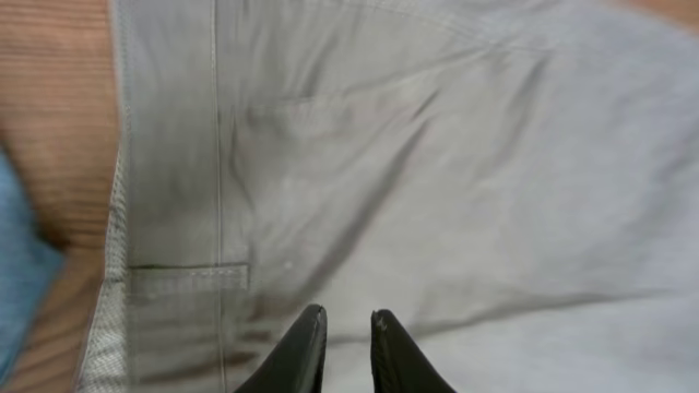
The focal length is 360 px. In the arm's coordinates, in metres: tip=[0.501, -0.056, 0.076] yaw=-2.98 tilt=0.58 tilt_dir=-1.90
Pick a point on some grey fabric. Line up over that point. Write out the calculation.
Grey fabric: at (418, 157)
Going straight down, the gripper lands at: (297, 273)
Gap right in the picture ≈ 0.067 m
Gap up in the picture ≈ 0.061 m
Picture right, in the arm's axes = (cos(yaw), sin(yaw)) = (cos(-2.98), sin(-2.98)) = (-0.987, -0.161)
Picture up, in the arm's axes = (-sin(yaw), cos(yaw)) = (0.161, -0.987)
Move = gap right × picture right + gap up × picture up = 0.067 × (-0.987, -0.161) + 0.061 × (0.161, -0.987) = (-0.056, -0.071) m
Target = tip + move = (0.501, -0.056) + (-0.056, -0.071) = (0.445, -0.127) m
Length of the move = √((-0.056)² + (-0.071)²) = 0.090 m
Lined up already (within 0.02 m)? 0.090 ≥ 0.02, so no
